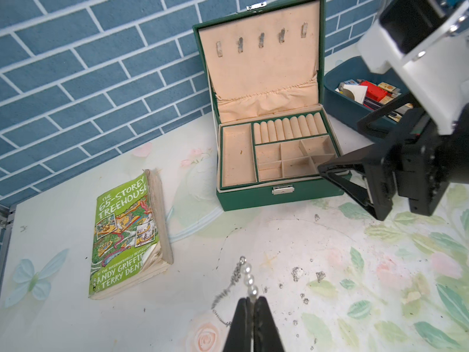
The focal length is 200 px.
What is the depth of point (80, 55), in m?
0.377
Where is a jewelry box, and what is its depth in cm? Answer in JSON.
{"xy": [251, 199], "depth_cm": 36.2}
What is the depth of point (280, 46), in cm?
36.0
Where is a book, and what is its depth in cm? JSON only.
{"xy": [123, 237], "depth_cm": 35.1}
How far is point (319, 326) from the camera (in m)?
0.276
